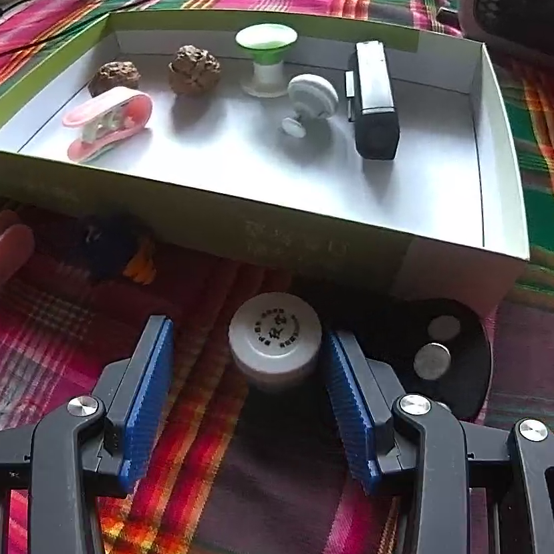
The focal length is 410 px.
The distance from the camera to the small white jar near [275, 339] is 4.1in.
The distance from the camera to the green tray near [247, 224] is 5.0in.
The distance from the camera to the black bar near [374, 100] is 6.4in.
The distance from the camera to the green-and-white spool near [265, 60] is 7.9in.
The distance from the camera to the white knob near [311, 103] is 7.1in.
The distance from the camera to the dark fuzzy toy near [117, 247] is 5.5in.
